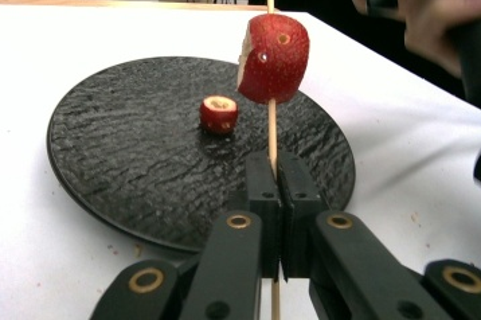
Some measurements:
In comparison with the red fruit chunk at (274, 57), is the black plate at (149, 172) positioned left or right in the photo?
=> left
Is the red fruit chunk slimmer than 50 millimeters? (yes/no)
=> Yes
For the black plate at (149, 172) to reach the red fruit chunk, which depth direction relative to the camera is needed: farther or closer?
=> closer
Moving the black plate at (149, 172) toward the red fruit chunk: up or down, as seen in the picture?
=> up
